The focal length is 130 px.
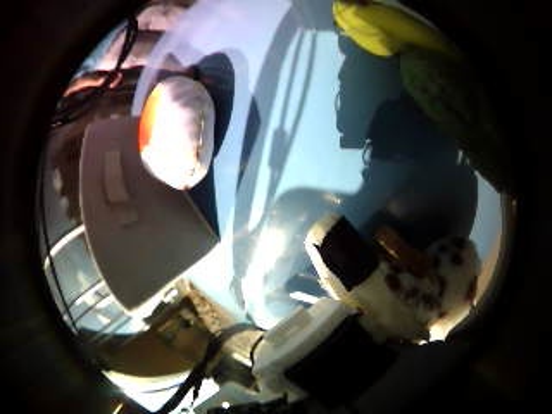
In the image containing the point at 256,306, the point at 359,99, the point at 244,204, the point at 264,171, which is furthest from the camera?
the point at 256,306

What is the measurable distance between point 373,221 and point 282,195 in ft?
0.265

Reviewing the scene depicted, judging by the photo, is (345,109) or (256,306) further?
(256,306)

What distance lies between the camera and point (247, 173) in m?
0.125

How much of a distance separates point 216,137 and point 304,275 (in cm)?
18.5

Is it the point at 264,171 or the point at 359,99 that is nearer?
the point at 359,99

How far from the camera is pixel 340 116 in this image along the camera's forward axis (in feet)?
0.246

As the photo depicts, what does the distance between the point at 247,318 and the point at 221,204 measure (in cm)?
34.5

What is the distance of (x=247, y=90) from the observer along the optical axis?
0.094 metres

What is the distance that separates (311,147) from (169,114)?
0.359ft

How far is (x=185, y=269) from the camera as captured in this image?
0.130 metres

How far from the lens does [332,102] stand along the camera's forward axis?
73 millimetres

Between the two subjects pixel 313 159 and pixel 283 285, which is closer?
pixel 313 159

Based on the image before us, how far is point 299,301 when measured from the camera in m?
0.162

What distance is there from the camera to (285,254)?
0.459ft

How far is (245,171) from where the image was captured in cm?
12.5

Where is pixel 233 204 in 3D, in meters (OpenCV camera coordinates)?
(-0.048, 0.000, 0.147)

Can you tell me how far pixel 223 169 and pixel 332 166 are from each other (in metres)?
0.110

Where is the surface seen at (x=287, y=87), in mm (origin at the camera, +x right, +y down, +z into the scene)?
(9, -92, 81)

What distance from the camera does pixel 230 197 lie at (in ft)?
0.478

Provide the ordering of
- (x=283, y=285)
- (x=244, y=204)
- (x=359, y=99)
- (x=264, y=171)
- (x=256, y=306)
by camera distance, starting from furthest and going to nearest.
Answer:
(x=256, y=306) > (x=283, y=285) > (x=244, y=204) > (x=264, y=171) > (x=359, y=99)

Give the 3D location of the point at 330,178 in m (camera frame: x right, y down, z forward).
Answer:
(0.042, -0.019, 0.094)

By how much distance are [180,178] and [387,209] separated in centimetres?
16.8
